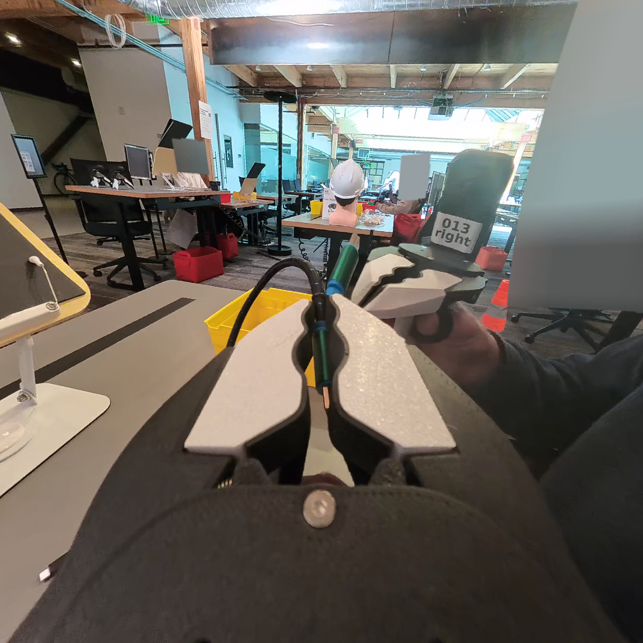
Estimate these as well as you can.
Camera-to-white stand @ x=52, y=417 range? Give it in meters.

0.410

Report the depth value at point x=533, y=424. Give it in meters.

0.314

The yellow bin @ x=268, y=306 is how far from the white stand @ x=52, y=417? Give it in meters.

0.431

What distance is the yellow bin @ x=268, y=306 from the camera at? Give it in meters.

0.687

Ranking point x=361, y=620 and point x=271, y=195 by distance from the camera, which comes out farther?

point x=271, y=195

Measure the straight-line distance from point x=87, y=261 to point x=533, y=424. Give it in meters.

4.292

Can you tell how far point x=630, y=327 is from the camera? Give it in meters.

0.430

